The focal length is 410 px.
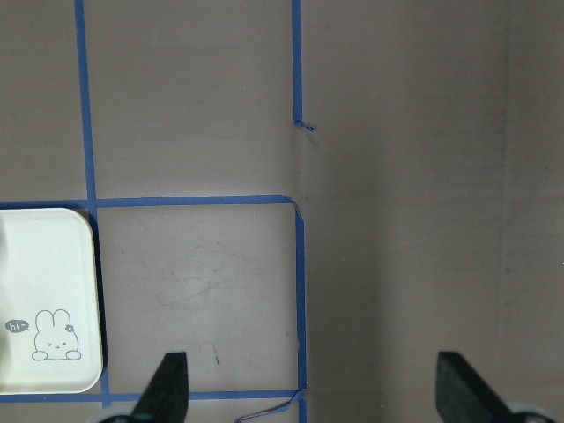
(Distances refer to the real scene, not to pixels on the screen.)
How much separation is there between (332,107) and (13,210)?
383 millimetres

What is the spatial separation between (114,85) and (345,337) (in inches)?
15.59

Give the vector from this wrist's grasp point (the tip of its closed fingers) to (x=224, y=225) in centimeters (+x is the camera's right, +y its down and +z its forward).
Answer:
(-8.2, -4.4, 31.7)

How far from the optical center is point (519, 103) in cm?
46.4

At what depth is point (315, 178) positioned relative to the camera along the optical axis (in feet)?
1.55

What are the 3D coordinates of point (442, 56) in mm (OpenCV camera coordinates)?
(178, -175, 458)

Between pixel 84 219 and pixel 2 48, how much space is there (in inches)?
8.35

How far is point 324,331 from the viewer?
1.610ft

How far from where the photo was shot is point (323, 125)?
46.5 cm

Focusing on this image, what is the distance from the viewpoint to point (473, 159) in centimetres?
47.0

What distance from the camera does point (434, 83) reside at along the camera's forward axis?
1.511 ft

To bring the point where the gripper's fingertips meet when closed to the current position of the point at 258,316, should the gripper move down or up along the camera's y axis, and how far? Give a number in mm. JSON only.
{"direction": "down", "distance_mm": 66}

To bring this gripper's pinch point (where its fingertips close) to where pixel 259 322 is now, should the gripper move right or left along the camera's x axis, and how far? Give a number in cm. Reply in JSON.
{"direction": "left", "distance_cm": 4.2}

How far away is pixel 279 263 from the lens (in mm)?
482

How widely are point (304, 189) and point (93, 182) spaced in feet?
0.80

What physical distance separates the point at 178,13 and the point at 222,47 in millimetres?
60

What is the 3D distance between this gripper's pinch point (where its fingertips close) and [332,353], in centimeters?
35.5

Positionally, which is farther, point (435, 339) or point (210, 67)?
point (435, 339)

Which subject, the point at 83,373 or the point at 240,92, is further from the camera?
the point at 83,373

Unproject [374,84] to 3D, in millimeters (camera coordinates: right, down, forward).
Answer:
(101, -145, 460)

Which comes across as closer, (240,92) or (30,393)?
(240,92)

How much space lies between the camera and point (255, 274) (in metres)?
0.48

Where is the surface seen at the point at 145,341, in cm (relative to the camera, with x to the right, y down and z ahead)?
(-16.6, 15.4, 49.1)

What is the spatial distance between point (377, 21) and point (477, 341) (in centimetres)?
39.2

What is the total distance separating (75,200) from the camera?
1.552 feet
